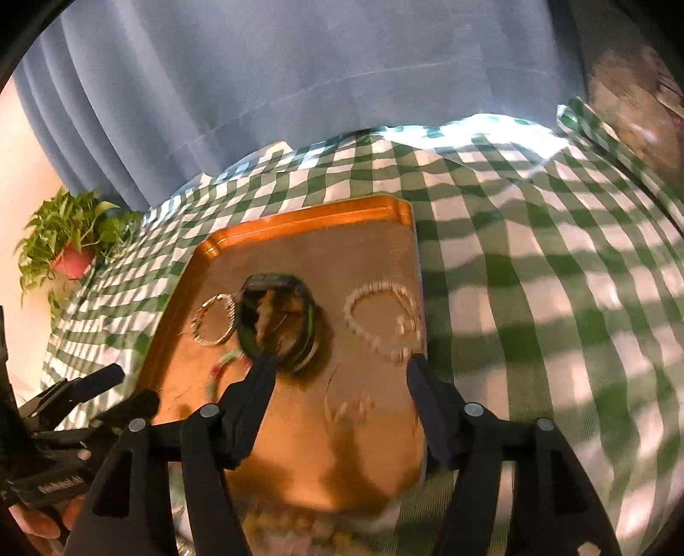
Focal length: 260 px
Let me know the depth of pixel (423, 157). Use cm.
29cm
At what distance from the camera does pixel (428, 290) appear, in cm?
18cm
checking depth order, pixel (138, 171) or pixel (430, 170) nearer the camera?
Pixel (430, 170)
